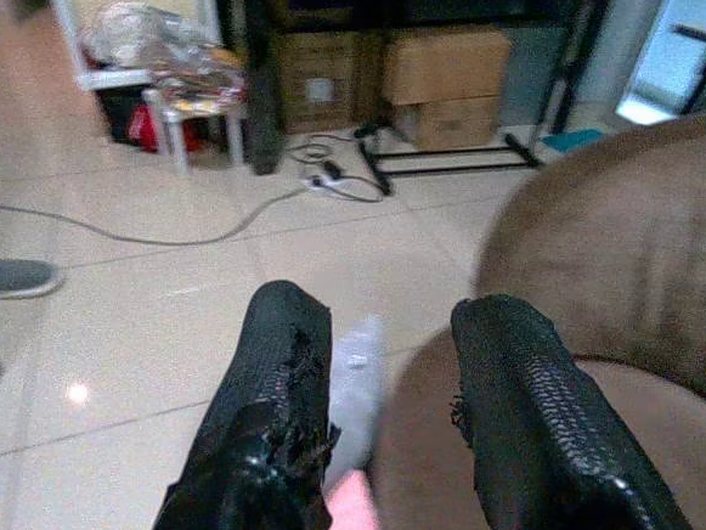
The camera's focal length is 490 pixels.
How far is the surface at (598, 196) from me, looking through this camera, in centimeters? Close to 61.8cm.
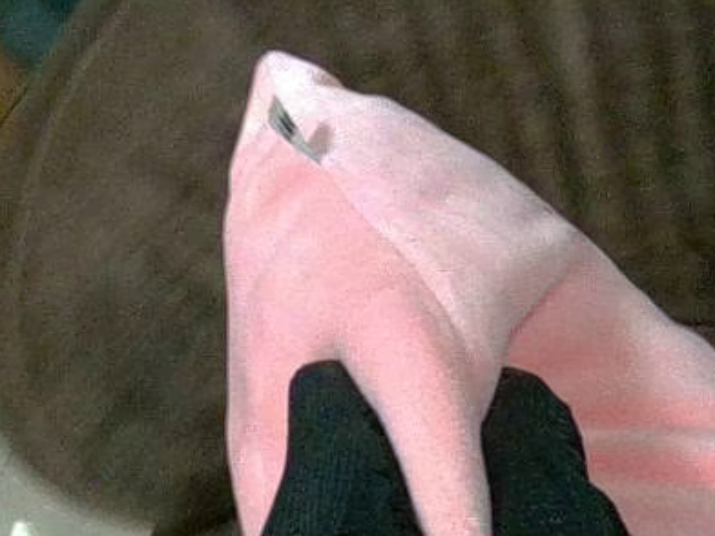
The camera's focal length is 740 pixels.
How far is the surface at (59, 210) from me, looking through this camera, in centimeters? Close to 50.3cm.
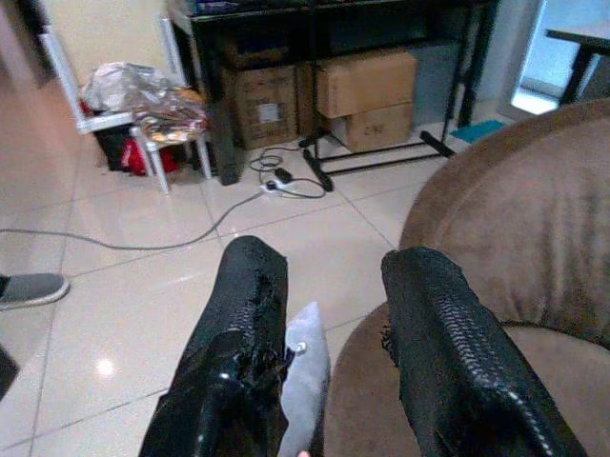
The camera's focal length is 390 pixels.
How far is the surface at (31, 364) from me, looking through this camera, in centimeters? Close to 108.4cm.
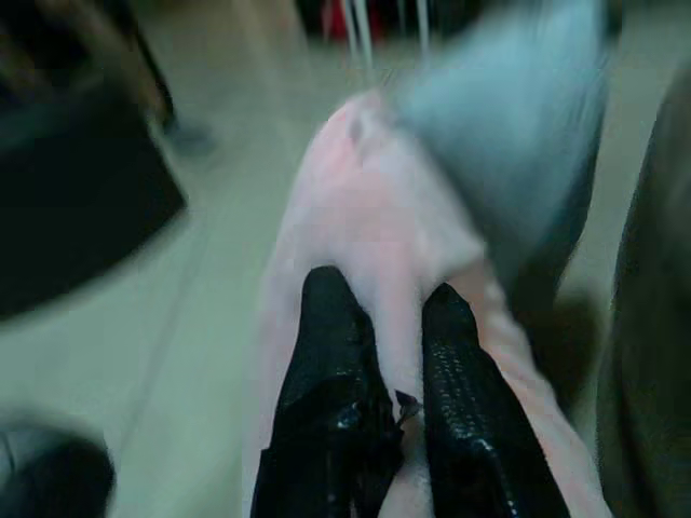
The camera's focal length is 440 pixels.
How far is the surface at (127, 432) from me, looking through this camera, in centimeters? Close to 64.6cm.
